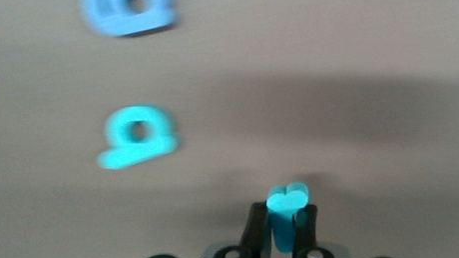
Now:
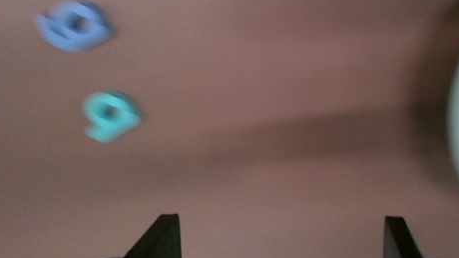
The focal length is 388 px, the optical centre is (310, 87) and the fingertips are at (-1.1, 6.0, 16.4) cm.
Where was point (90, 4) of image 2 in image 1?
out of view
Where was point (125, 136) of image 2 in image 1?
[147, 166]
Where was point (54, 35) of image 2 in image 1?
[97, 11]
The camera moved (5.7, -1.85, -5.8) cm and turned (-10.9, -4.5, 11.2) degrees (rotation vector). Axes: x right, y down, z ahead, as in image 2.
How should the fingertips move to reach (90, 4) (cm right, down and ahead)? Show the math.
Same point in image 1: out of view, so can't triangulate
Depth by eye ≈ 22.2 cm
Right of the camera ≈ -12.8 cm
Down from the camera ≈ -4.8 cm
Offset = (right, down, depth) - fingertips = (-12.8, -4.8, 22.2) - (-1.1, 6.0, 16.4) = (-11.7, -10.8, 5.8) cm
If I closed now, would that point be between the fingertips? no
